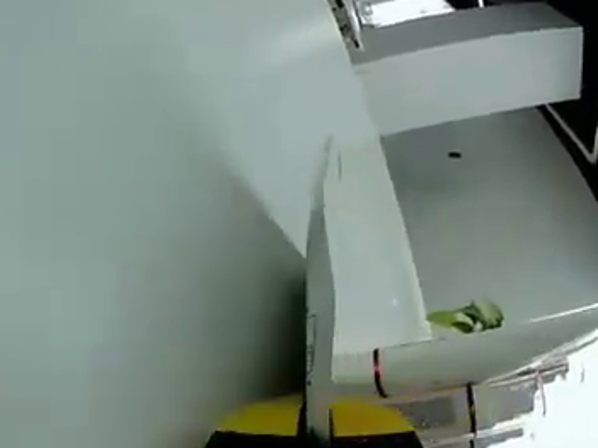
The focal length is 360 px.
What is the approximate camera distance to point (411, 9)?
4729 millimetres

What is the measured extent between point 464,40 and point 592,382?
2.495 meters

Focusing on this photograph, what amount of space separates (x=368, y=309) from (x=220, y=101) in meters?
0.257

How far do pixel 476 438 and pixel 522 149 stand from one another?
3427 mm

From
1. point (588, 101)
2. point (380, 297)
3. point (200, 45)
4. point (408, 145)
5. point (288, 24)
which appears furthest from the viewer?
point (408, 145)

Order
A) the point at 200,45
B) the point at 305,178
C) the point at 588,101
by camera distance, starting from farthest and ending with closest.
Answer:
the point at 588,101
the point at 305,178
the point at 200,45

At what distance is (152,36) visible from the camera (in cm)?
10.3

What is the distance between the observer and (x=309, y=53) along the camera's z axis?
348 mm

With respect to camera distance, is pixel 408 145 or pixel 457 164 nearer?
pixel 457 164

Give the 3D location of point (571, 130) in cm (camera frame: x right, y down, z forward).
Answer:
(253.7, -89.3, 257.4)

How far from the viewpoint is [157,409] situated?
0.075 m

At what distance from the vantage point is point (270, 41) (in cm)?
22.9

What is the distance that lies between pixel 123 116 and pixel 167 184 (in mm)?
24

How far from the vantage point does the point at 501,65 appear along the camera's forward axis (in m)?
2.146

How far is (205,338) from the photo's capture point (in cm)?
10.1

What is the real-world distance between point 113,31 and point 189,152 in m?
0.049

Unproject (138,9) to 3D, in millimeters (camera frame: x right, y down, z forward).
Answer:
(-54, -72, 96)

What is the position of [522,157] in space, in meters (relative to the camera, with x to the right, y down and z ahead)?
(2.018, -0.613, 2.779)

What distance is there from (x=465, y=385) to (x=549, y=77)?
9.710ft

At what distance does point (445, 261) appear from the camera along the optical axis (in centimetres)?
255.7

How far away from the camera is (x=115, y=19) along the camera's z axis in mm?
85

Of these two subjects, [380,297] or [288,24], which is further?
[380,297]

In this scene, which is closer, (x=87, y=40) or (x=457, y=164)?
(x=87, y=40)
